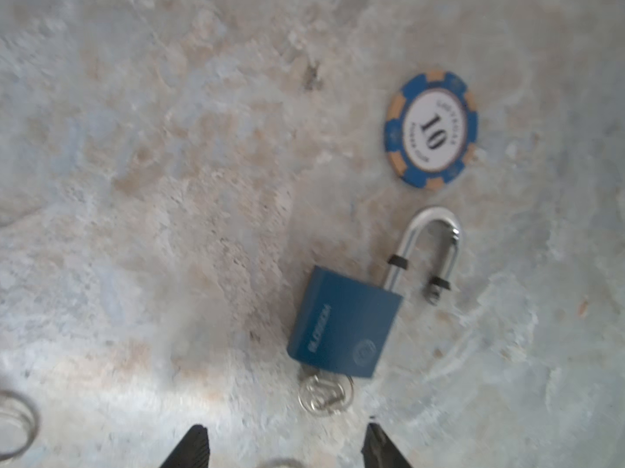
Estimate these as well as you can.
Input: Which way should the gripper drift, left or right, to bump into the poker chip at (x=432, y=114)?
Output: Right
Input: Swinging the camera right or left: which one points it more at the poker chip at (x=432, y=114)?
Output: Right
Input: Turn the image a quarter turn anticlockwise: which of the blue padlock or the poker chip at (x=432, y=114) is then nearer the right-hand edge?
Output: The blue padlock
